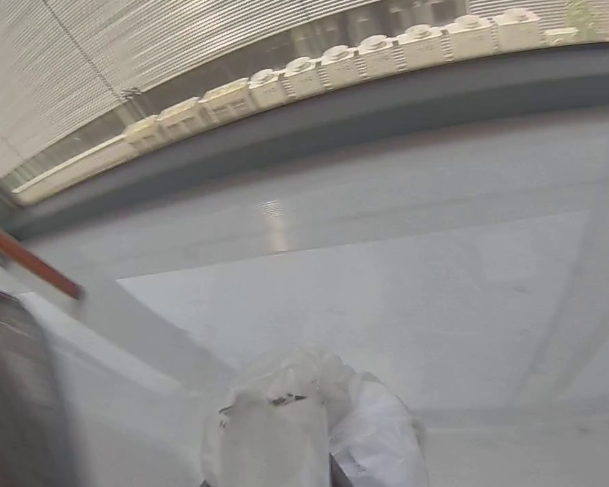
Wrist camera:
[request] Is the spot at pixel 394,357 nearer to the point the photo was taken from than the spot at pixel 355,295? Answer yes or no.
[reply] Yes.
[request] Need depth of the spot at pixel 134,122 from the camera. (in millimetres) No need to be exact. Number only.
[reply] 608
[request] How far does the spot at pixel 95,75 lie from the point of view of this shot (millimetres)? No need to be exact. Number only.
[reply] 533
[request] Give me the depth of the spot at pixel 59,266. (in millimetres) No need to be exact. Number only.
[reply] 645
